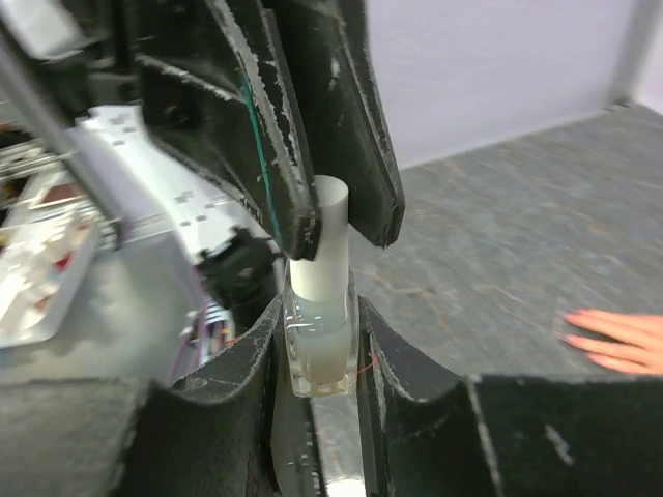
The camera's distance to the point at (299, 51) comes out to 11.1 cm.
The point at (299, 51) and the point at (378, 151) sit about 4.1 cm from each other.
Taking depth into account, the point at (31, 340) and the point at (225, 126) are 68.9 cm apart.
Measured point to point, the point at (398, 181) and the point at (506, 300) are 47.5 cm apart.
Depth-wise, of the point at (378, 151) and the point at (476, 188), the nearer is the point at (378, 151).
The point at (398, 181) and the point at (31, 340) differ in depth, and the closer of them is the point at (398, 181).
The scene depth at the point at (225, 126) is 9.7 cm.
